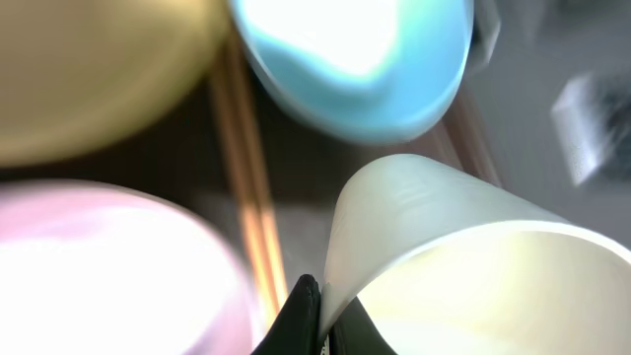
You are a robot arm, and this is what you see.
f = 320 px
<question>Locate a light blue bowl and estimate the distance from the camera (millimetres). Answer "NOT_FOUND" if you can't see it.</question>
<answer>(x=365, y=68), 194 mm</answer>
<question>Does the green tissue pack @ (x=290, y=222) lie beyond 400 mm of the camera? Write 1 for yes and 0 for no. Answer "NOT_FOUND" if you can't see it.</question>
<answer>NOT_FOUND</answer>
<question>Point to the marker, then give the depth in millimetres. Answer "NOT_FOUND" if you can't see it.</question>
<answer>NOT_FOUND</answer>
